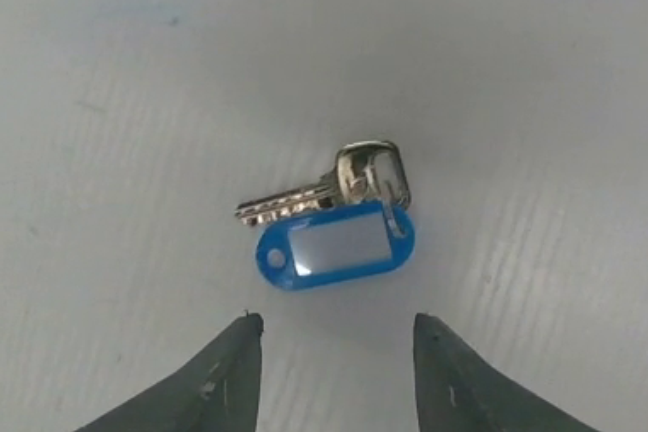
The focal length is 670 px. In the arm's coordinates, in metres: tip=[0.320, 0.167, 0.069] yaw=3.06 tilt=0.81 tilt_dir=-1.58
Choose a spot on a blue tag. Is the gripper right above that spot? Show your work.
Blue tag: at (346, 244)
Going straight down, the gripper lands at: (353, 297)
Gap right in the image ≈ -0.001 m
Gap up in the image ≈ 0.017 m
Image right, in the arm's axes = (cos(yaw), sin(yaw)) = (cos(3.06), sin(3.06)) = (-0.997, 0.082)
Image up, in the arm's axes = (-sin(yaw), cos(yaw)) = (-0.082, -0.997)
Move = gap right × image right + gap up × image up = -0.001 × (-0.997, 0.082) + 0.017 × (-0.082, -0.997) = (0.000, -0.017) m
New position = tip + move = (0.320, 0.167) + (0.000, -0.017) = (0.320, 0.150) m
Length of the move = √(0.000² + (-0.017)²) = 0.017 m
Lined up (within 0.02 m)? 0.017 < 0.02, so yes
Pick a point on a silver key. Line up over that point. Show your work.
Silver key: at (368, 172)
Going straight down, the gripper lands at: (353, 297)
Gap right in the image ≈ 0.005 m
Gap up in the image ≈ 0.039 m
Image right, in the arm's axes = (cos(yaw), sin(yaw)) = (cos(3.06), sin(3.06)) = (-0.997, 0.082)
Image up, in the arm's axes = (-sin(yaw), cos(yaw)) = (-0.082, -0.997)
Move = gap right × image right + gap up × image up = 0.005 × (-0.997, 0.082) + 0.039 × (-0.082, -0.997) = (-0.008, -0.038) m
New position = tip + move = (0.320, 0.167) + (-0.008, -0.038) = (0.312, 0.129) m
Length of the move = √((-0.008)² + (-0.038)²) = 0.039 m
Already lined up (within 0.02 m)? 0.039 ≥ 0.02, so no
